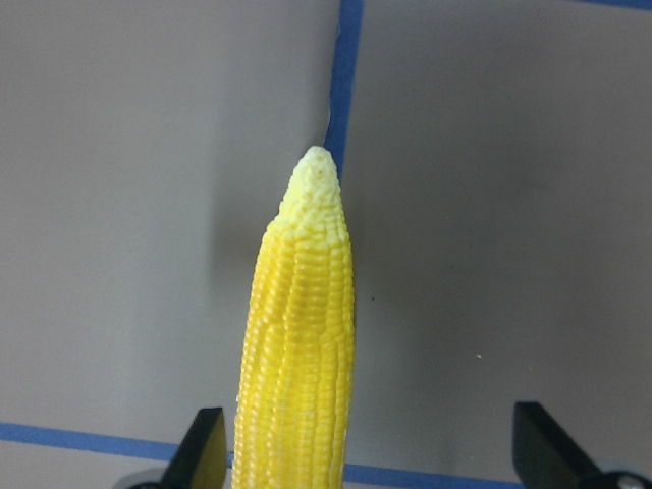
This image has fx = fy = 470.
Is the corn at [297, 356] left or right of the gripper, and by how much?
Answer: Left: 24 mm
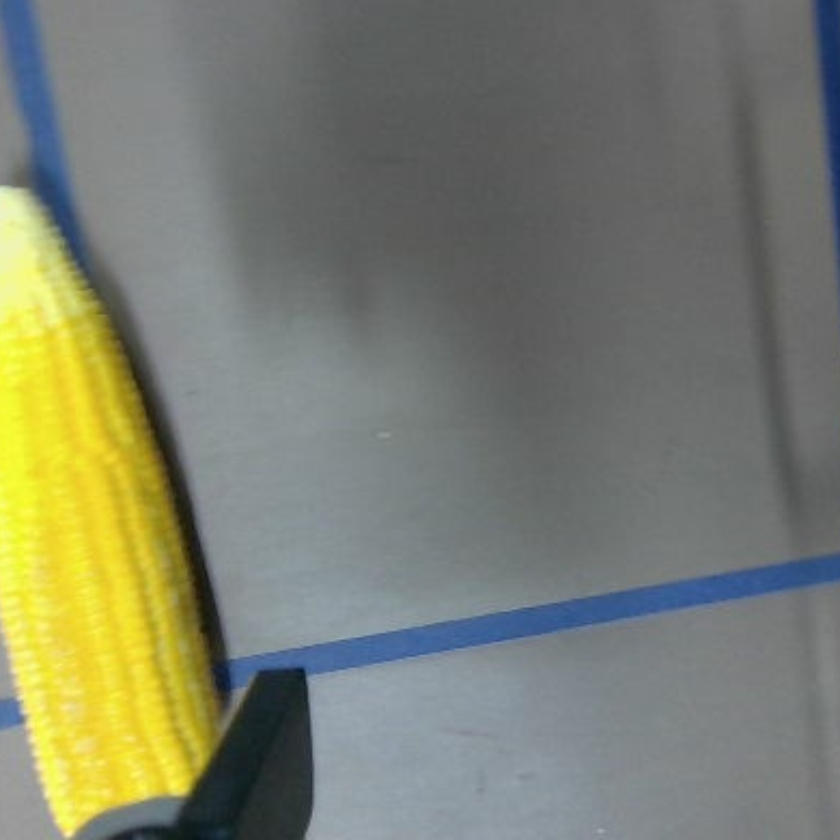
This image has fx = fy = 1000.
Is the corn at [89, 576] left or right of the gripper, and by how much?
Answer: Left: 133 mm
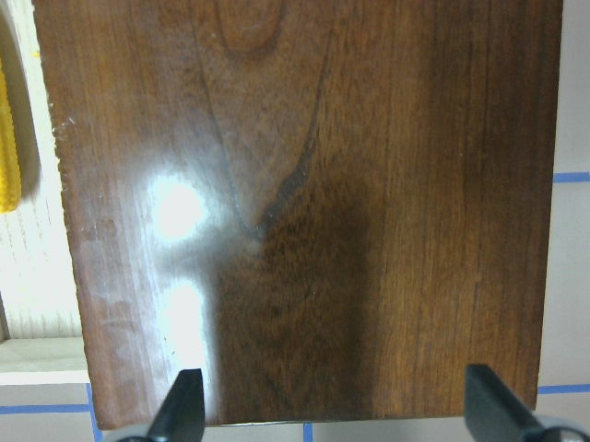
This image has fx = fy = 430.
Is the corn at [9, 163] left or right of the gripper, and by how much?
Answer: Left: 207 mm
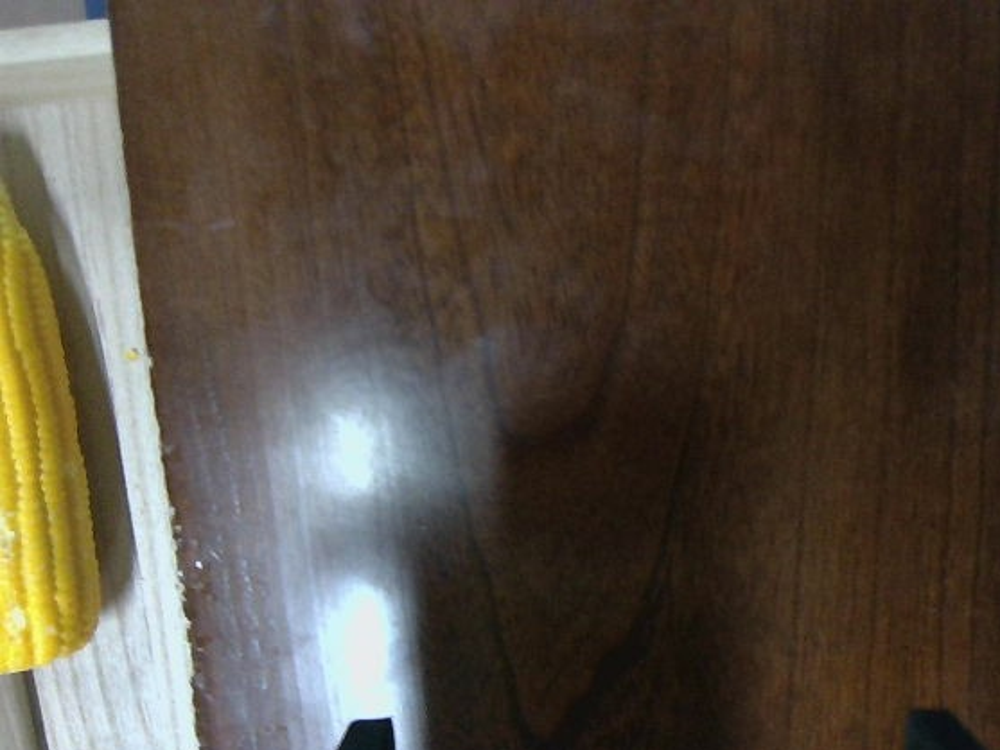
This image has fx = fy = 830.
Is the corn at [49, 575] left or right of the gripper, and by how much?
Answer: Left: 197 mm
